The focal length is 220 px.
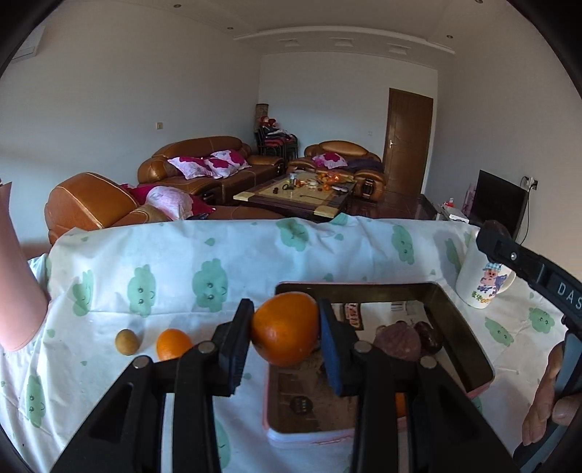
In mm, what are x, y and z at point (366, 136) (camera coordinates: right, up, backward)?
(1556, 2118, -3626)

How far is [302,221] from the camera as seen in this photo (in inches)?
12.79

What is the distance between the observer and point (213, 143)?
280.9 centimetres

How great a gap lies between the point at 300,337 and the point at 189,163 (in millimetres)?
2407

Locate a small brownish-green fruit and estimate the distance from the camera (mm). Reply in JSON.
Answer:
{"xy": [127, 341], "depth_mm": 167}

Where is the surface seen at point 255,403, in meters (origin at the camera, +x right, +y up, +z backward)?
(-0.024, -0.127, -0.151)

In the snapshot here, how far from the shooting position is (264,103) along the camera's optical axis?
391.0cm

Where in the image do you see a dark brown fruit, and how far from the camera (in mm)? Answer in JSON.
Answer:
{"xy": [431, 337], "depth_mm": 174}

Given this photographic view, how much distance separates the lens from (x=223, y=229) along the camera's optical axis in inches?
11.17

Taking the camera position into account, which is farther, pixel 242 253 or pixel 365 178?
pixel 365 178

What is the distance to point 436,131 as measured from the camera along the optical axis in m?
3.025

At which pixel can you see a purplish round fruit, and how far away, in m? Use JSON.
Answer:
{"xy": [397, 342], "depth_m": 0.153}

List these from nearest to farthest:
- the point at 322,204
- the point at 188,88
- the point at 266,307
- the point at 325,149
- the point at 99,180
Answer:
1. the point at 266,307
2. the point at 99,180
3. the point at 322,204
4. the point at 188,88
5. the point at 325,149

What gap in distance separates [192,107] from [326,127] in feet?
8.193

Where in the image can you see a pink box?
(473, 349)

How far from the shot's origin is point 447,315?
0.196m

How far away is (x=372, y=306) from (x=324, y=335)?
17.7 centimetres

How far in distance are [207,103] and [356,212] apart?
2.729m

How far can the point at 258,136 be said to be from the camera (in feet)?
12.431

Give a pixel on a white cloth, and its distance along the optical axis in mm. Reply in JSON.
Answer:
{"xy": [218, 262], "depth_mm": 263}

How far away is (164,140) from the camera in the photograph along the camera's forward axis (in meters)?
2.261

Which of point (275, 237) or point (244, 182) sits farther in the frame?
point (244, 182)
